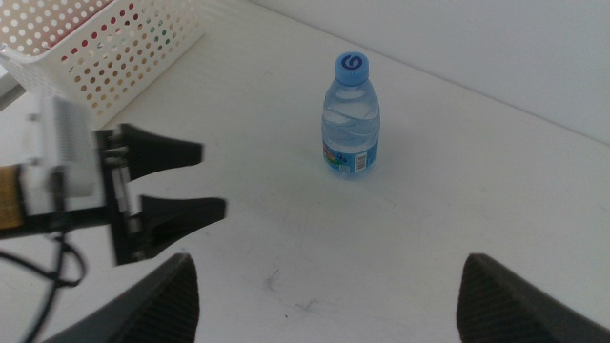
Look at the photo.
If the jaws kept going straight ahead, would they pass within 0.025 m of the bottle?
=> no
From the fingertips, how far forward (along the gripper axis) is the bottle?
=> approx. 0.320 m
